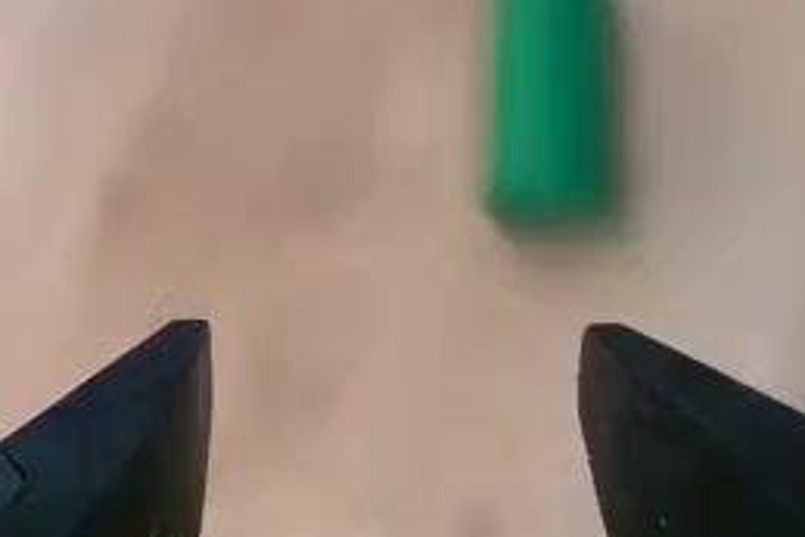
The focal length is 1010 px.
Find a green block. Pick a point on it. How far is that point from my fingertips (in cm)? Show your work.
Where the fingertips would meet: at (397, 385), depth ≈ 11.0 cm
Green block: at (554, 32), depth ≈ 22.5 cm
Ahead = object depth - fingertip depth = 22.5 - 11.0 = 11.5 cm
Right of the fingertips ≈ 4.6 cm
Down from the fingertips ≈ -5.9 cm
Distance = √(ahead² + right² + down²) = √(11.5² + 4.6² + (-5.9)²) = 13.7 cm
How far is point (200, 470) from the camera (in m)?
0.10
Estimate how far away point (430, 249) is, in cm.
24.7
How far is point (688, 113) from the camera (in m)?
0.23
